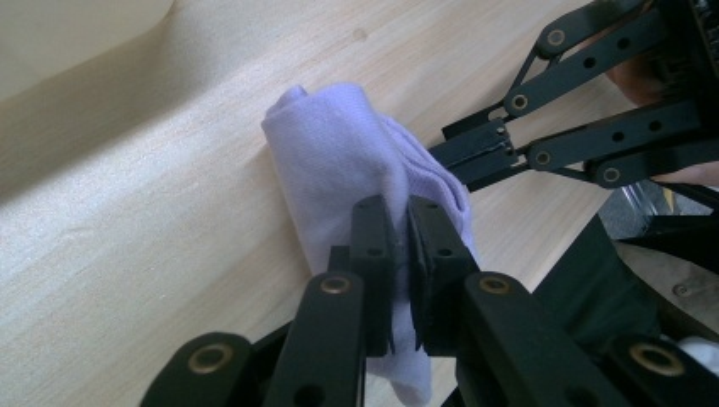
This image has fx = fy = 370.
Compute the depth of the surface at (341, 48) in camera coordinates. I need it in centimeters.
Roughly 15.2 cm.
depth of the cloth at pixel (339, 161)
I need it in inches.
Roughly 3.6 in.
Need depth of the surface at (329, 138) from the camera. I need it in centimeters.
Roughly 9.1 cm.
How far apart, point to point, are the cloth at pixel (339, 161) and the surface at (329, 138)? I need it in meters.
Roughly 0.006 m.
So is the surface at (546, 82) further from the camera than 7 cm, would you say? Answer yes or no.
Yes.
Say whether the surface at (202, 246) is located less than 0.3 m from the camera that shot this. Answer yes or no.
Yes.
